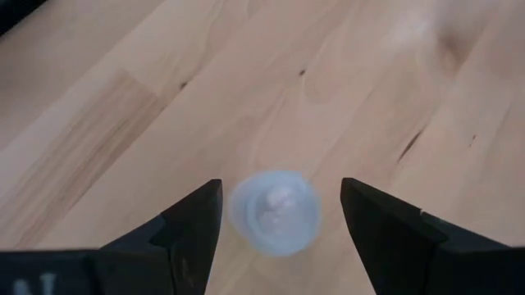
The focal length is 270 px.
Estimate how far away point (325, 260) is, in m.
0.156
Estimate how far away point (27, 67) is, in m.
0.150
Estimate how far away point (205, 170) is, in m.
0.154
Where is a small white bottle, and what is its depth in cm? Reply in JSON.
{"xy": [274, 215], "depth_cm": 15.5}
